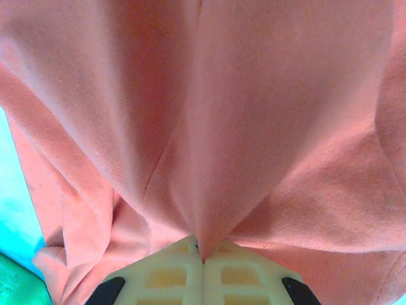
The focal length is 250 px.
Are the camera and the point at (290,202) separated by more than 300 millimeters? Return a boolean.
False

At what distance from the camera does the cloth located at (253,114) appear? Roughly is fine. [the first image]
Its depth is about 98 millimeters.

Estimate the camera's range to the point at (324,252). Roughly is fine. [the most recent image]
Estimated at 129 millimeters.

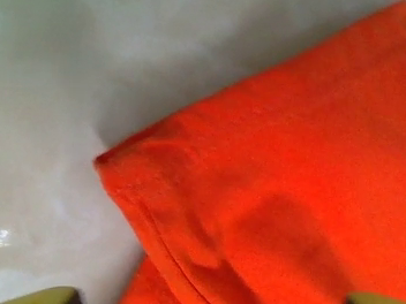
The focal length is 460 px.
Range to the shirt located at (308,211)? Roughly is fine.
Maybe 161 millimeters.

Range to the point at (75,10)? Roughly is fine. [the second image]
Maybe 132 millimeters.

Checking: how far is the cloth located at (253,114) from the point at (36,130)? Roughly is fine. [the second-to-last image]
Approximately 134 millimeters.

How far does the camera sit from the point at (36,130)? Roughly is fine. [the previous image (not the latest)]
152 millimeters from the camera.

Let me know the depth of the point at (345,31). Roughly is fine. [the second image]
Around 155 millimeters.

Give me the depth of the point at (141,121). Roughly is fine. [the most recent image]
145 millimeters, roughly.

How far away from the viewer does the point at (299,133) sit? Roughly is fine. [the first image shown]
It's 98 millimeters away.

